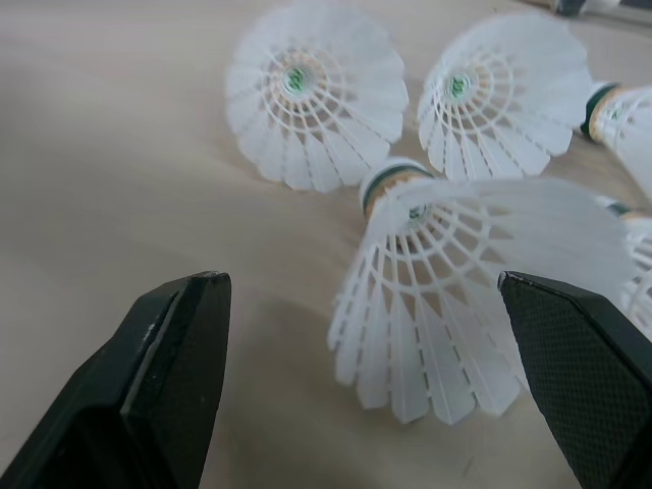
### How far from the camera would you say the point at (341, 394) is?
Approx. 4.0in.

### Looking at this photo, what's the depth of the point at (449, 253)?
Approx. 5.1in.

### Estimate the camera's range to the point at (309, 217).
Approx. 5.9in.

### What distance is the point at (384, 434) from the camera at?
Approx. 3.8in.

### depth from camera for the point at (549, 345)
Approx. 3.2in.

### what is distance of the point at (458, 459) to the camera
Approx. 3.7in.

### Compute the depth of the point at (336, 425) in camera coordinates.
Approx. 3.8in.

